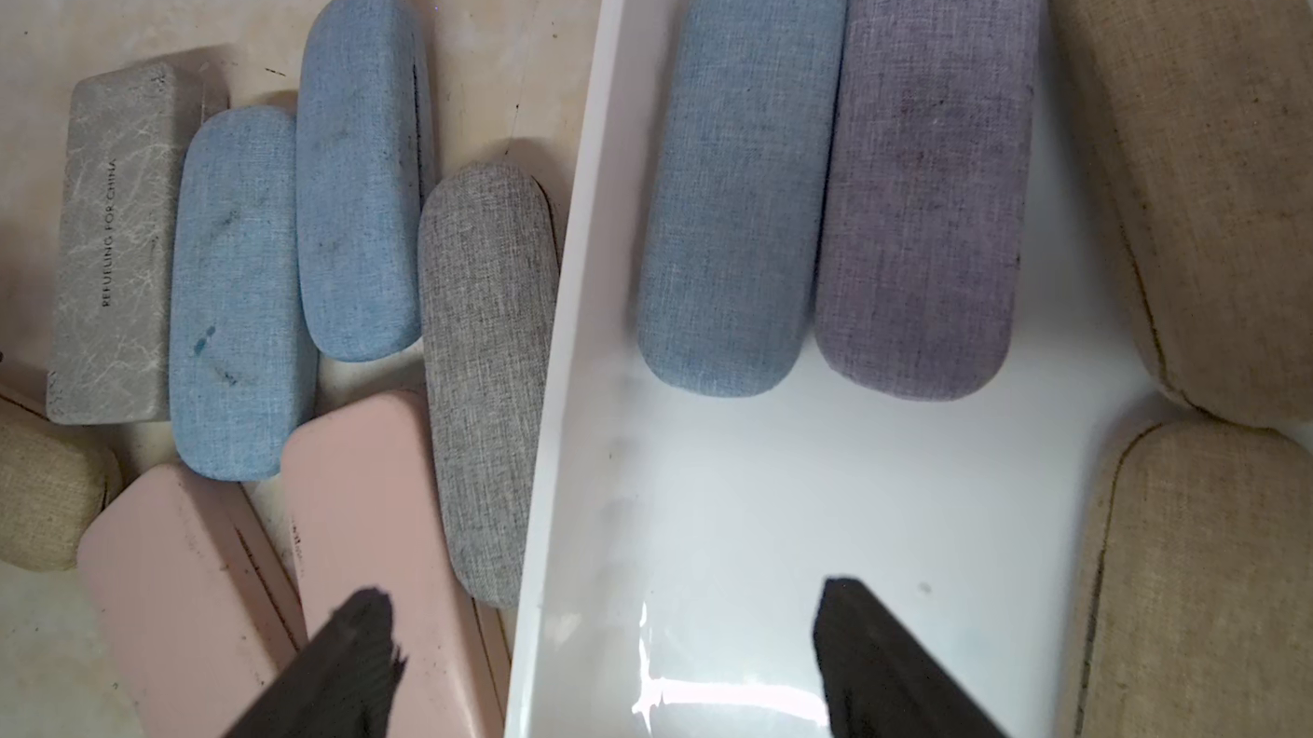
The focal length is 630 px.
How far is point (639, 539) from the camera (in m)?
0.245
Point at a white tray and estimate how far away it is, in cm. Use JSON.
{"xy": [703, 507], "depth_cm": 24.6}
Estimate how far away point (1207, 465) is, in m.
0.185
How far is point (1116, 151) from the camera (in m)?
0.203
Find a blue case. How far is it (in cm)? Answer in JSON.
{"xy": [243, 351], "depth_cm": 27.7}
